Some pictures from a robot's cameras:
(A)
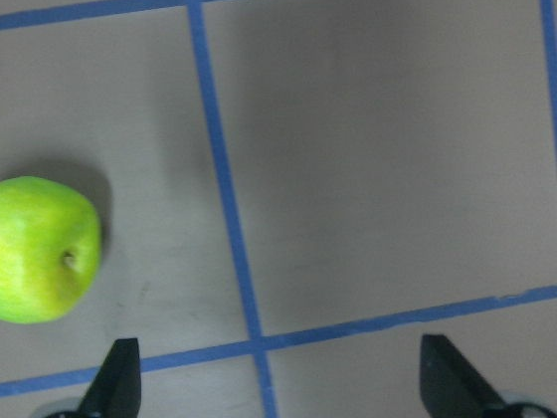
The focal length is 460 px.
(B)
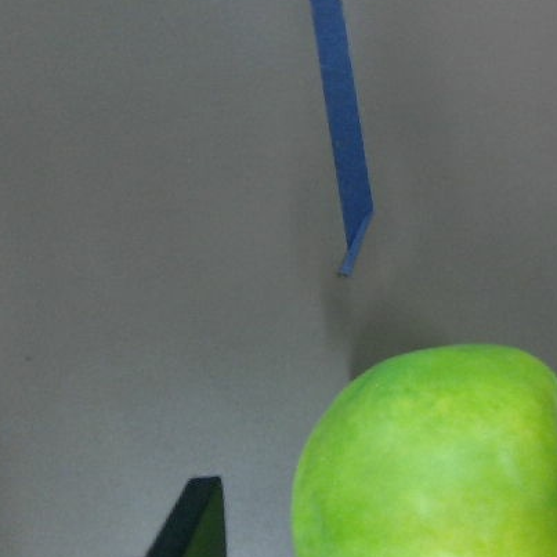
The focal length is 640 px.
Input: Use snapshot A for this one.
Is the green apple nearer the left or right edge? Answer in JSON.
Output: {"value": "left"}
